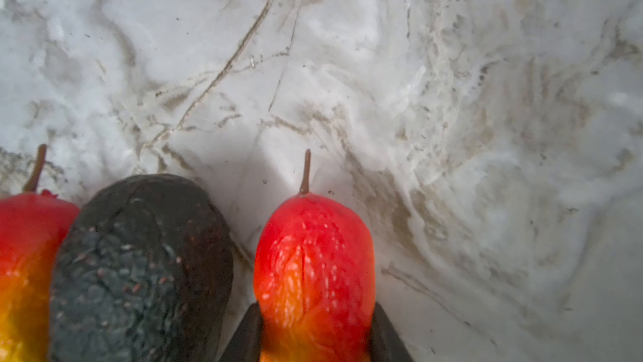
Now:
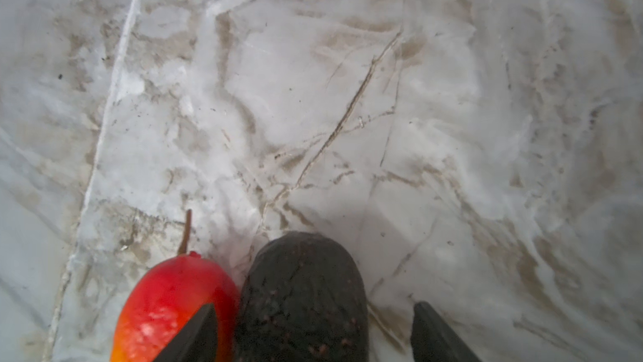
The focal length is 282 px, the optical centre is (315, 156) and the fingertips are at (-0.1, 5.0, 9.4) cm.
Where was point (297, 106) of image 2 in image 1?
[184, 39]
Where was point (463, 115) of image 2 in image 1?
[358, 62]
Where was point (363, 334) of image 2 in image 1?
[201, 275]
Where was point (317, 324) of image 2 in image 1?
[135, 263]
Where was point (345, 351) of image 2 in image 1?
[162, 292]
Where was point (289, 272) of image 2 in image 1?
[115, 208]
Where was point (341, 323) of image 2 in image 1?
[164, 263]
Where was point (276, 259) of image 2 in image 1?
[108, 195]
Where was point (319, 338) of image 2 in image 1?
[135, 278]
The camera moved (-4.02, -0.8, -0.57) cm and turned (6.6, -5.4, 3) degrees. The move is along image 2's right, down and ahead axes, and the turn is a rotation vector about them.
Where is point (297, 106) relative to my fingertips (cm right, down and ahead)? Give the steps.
In image 1: (184, 39)
Lens distortion: small
Without the rotation = (184, 39) rotated by (-6.6, 5.4, -3) degrees = (215, 85)
Disparity in x = 215 - 297 = -82 px
Pixels from centre = 215 - 315 = -100 px
Depth = (focal length * move right - pixels from centre * move ahead) / disparity = (282 * (-4.02) - (-100) * (-0.57)) / (-82) = (-1133.64 - 57) / (-82) = -1190.64 / (-82) = 14.5 cm
Right of the camera: about -0.9 cm
Down from the camera: about -2.4 cm
Offset = (right, down, depth) - fingertips = (-0.9, -2.4, 14.5) - (-0.1, 5.0, 9.4) = (-0.8, -7.4, 5.1) cm
Between the fingers? no
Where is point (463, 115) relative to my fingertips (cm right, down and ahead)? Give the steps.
In image 1: (358, 62)
Lens distortion: small
Without the rotation = (358, 62) rotated by (-6.6, 5.4, -3) degrees = (380, 93)
Disparity in x = 380 - 463 = -83 px
Pixels from centre = 380 - 315 = 65 px
Depth = (focal length * move right - pixels from centre * move ahead) / disparity = (282 * (-4.02) - 65 * (-0.57)) / (-83) = (-1133.64 - (-37.05)) / (-83) = -1096.59 / (-83) = 13.2 cm
Right of the camera = (x - centre x) * depth / focal length = (463 - 315) * 13.2 / 282 = 6.9 cm
Down from the camera = (y - centre y) * depth / focal length = (115 - 156) * 13.2 / 282 = -1.9 cm
Offset = (right, down, depth) - fingertips = (6.9, -1.9, 13.2) - (-0.1, 5.0, 9.4) = (7.0, -6.9, 3.8) cm
Between the fingers? no
